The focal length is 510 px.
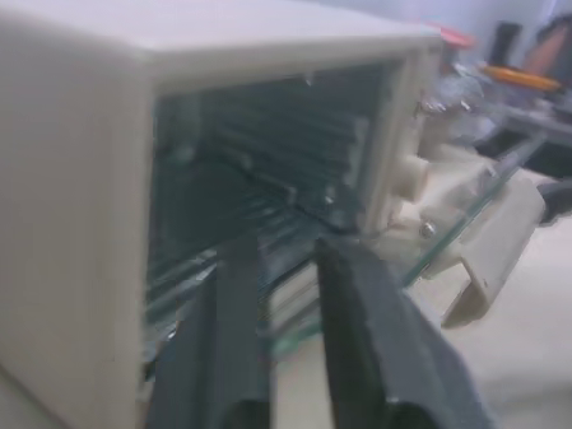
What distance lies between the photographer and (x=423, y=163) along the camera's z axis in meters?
0.402

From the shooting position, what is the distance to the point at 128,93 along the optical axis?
0.141m

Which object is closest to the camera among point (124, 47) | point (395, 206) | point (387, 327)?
point (387, 327)

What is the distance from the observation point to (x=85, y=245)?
17.2 centimetres

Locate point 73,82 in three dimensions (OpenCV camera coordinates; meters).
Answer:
(-0.066, -0.041, 0.151)

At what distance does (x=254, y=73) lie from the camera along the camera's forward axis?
0.182 metres

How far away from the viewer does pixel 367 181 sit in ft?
1.286

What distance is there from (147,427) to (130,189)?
106mm

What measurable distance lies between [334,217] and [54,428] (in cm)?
26.1

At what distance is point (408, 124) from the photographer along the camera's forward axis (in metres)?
0.369

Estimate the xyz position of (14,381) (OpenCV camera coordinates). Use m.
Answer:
(-0.142, 0.087, 0.252)

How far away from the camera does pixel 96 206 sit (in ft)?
0.532

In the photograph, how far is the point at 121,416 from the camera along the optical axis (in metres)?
0.200

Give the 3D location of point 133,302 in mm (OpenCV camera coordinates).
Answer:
(-55, 32, 176)

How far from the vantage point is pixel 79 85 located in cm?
15.0

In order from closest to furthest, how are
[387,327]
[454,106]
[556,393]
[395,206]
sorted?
[387,327] < [556,393] < [395,206] < [454,106]

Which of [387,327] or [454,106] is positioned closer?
[387,327]

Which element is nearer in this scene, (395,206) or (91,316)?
(91,316)

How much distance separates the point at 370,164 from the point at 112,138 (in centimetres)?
26.4

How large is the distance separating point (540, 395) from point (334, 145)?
0.223 metres

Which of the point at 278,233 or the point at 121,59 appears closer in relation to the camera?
the point at 121,59

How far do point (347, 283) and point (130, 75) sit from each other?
3.77 inches
